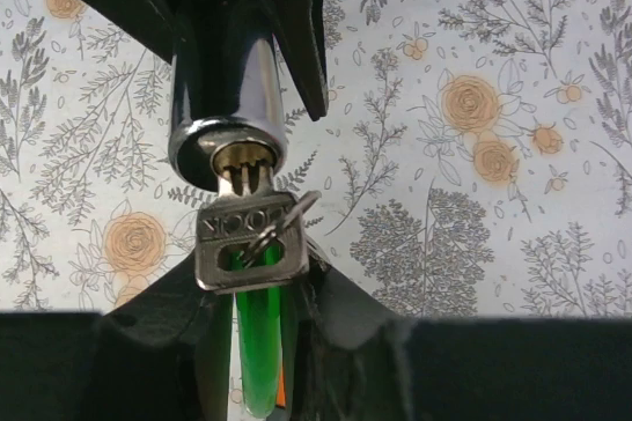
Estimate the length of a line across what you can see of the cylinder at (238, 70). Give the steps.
True size: about 2.0 cm
Edge pixels: (174, 70), (277, 70)
Size in pixels = 277 - 174 = 103 px
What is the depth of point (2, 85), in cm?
33.4
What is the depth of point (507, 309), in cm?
31.2
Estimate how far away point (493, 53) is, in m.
0.34
